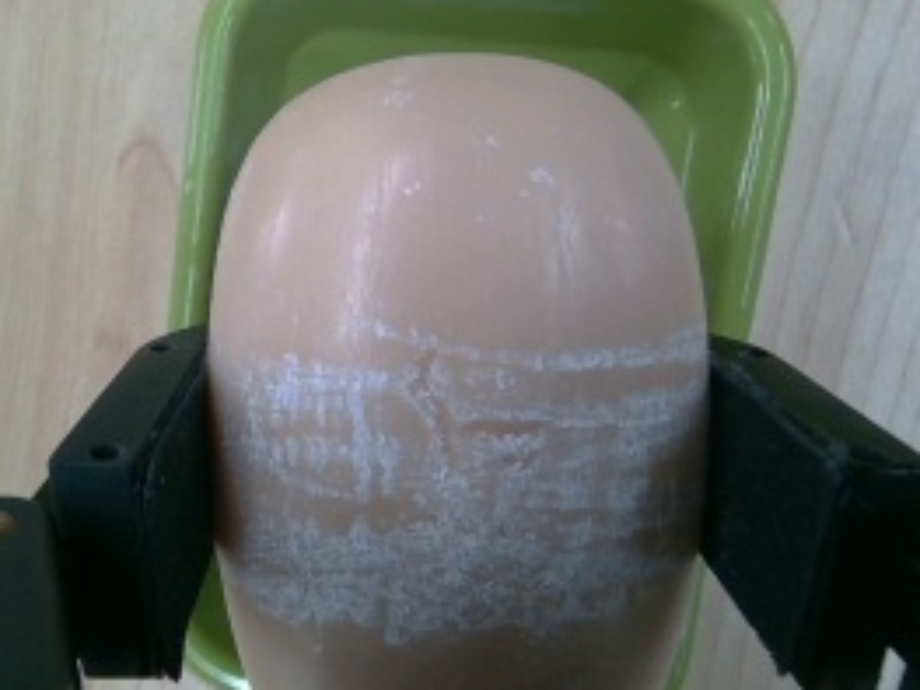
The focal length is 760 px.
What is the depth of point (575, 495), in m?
0.07
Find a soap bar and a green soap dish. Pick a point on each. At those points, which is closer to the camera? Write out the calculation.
Soap bar: pixel (456, 352), depth ≈ 6.5 cm
Green soap dish: pixel (652, 19), depth ≈ 11.6 cm
Depths: 6.5 < 11.6
Answer: soap bar
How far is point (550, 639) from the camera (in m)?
0.07
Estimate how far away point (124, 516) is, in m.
0.07
